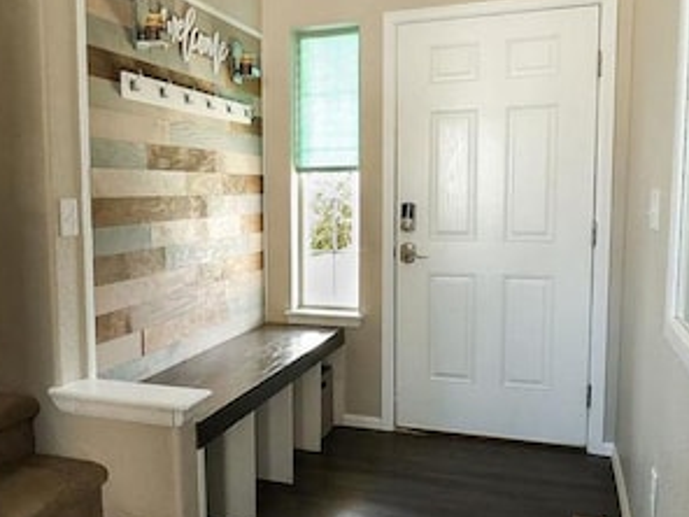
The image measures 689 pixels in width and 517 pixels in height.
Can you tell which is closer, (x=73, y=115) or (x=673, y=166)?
(x=673, y=166)

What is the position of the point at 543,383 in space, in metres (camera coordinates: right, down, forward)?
(0.97, 0.63, 3.73)

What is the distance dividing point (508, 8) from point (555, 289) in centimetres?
137

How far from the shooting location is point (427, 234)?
3.82 metres

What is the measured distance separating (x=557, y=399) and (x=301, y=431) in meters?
1.28

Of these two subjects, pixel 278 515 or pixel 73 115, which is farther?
pixel 278 515

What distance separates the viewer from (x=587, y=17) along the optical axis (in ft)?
11.7

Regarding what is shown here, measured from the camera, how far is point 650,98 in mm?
2619

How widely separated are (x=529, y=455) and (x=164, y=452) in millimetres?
2068

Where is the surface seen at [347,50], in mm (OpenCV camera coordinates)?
(2, -1098, 3922)

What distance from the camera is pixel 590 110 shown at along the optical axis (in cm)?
358

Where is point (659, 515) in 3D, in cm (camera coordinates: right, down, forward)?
(84, 70, 204)

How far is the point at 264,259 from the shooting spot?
13.1ft

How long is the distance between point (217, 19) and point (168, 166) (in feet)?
2.79

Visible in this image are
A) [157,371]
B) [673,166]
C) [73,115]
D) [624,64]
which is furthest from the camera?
[624,64]

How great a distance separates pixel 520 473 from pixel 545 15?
2.14 meters

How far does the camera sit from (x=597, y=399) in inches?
144

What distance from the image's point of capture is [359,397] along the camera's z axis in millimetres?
3974

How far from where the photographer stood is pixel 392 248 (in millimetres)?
3865

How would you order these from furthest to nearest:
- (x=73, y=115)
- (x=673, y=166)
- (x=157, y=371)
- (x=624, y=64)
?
1. (x=624, y=64)
2. (x=157, y=371)
3. (x=73, y=115)
4. (x=673, y=166)

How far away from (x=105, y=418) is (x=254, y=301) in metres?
1.66

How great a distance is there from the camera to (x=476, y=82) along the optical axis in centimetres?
370
